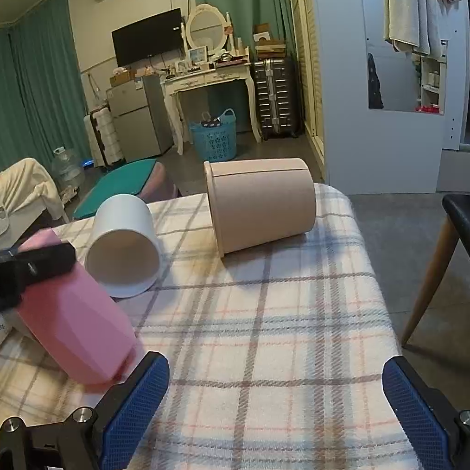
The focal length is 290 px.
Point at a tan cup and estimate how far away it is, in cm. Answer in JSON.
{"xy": [260, 200], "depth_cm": 21.8}
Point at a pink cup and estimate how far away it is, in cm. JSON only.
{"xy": [69, 313], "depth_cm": 13.2}
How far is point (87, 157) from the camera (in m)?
2.602
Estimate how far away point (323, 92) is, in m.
1.005
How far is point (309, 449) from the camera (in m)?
0.133
